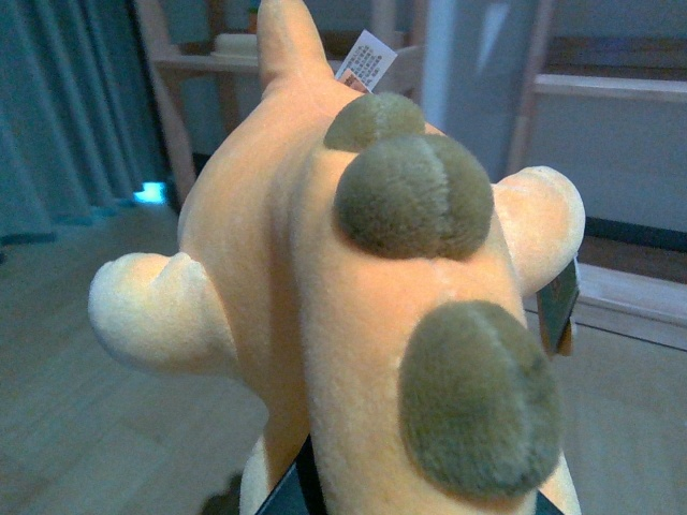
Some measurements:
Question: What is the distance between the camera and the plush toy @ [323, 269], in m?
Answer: 0.07 m.

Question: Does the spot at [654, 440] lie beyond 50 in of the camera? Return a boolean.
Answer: False

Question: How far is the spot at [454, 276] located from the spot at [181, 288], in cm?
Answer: 10 cm.

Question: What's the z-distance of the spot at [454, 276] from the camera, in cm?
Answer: 6 cm.

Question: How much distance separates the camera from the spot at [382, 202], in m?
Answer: 0.06 m.

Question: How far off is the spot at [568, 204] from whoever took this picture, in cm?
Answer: 16 cm.

